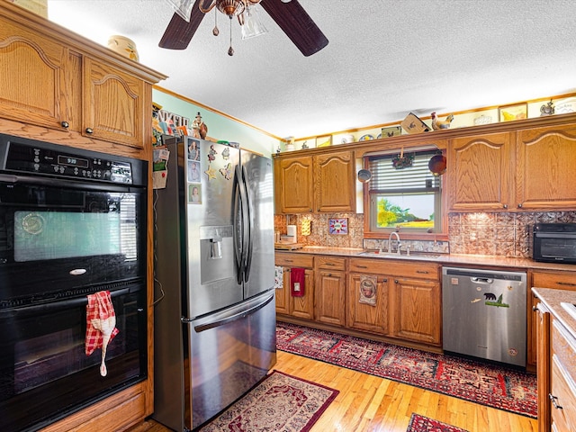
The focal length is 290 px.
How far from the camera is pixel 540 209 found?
2.68 m

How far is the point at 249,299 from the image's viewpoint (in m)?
2.18

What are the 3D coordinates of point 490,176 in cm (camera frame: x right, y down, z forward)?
(201, -39, 288)

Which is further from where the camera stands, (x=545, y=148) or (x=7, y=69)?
(x=545, y=148)

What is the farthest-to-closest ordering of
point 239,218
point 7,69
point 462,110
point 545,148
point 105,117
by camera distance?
point 462,110
point 545,148
point 239,218
point 105,117
point 7,69

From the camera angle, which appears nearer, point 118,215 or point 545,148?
point 118,215

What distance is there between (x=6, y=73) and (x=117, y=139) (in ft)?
1.66

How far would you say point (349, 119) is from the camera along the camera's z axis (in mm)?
3594

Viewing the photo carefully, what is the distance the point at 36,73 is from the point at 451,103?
3421 millimetres

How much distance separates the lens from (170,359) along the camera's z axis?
1795mm

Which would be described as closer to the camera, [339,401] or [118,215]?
[118,215]

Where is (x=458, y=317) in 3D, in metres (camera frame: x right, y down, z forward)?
(1.59, 0.94, 2.71)

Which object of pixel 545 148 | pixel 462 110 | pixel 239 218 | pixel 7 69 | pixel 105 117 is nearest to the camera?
pixel 7 69

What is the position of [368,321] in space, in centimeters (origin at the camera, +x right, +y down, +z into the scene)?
(87, 115, 315)

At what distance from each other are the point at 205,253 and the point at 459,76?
2.54 m

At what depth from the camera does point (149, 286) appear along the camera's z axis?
5.87ft

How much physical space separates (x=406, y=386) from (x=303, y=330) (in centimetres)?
139

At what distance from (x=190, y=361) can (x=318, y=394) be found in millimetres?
1061

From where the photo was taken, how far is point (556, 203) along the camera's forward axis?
262cm

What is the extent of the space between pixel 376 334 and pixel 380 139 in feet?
7.27

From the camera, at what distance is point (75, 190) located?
145 centimetres

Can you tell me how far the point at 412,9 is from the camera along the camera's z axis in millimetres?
1716

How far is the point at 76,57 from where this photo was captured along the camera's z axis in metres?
1.48
